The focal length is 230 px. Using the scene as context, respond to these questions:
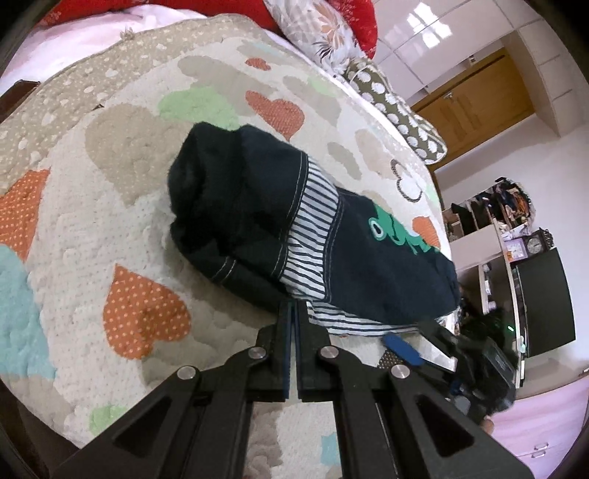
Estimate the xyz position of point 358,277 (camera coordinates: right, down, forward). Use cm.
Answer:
(6.2, 2.8, 20.7)

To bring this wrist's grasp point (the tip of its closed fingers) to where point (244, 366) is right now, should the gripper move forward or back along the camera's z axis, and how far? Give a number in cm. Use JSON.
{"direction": "back", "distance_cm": 6.1}

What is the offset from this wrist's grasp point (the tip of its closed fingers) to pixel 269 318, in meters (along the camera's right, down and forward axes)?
(-0.017, 0.019, 0.034)

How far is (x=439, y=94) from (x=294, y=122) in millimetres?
2676

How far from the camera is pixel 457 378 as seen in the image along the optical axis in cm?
17.8

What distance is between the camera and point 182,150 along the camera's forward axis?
0.136 metres

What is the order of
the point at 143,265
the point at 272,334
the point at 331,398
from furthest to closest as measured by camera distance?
the point at 143,265
the point at 272,334
the point at 331,398

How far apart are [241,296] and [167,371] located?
74 mm

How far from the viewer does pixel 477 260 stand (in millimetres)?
1213

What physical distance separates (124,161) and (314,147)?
228mm

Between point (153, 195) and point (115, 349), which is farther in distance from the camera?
point (153, 195)

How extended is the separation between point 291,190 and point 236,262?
64 millimetres

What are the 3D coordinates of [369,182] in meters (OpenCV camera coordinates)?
(0.120, -0.101, 0.330)

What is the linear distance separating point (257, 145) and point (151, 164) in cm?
8.8

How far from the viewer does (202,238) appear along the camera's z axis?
0.137 meters

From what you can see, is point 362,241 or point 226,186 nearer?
point 226,186

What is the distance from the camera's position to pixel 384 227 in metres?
0.286

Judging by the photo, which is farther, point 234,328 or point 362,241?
point 362,241

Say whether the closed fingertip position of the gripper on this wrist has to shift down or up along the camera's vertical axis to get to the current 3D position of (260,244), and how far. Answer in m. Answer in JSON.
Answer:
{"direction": "up", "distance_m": 0.037}

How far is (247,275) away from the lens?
149mm

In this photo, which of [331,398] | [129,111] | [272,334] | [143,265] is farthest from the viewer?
[129,111]

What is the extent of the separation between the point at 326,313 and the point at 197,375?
132 mm

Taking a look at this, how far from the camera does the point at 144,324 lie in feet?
0.368

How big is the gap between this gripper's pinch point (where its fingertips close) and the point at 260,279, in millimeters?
34

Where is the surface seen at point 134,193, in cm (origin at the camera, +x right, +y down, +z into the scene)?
(-11.7, -4.0, 13.4)

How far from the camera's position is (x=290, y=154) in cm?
16.1

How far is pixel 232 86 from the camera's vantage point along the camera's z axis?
9.27 inches
